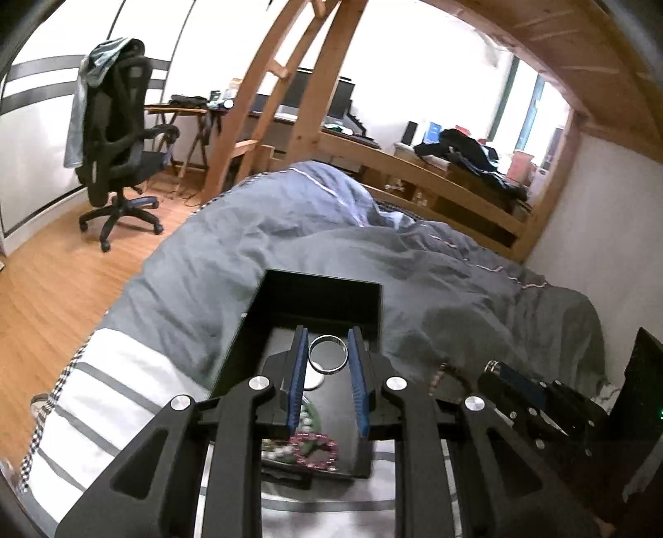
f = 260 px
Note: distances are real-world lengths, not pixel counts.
**Question:** How far is the point at x=499, y=141 from the point at x=329, y=113?
**Answer:** Around 52.6 in

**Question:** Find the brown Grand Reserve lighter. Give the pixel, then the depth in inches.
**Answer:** No brown Grand Reserve lighter in this image

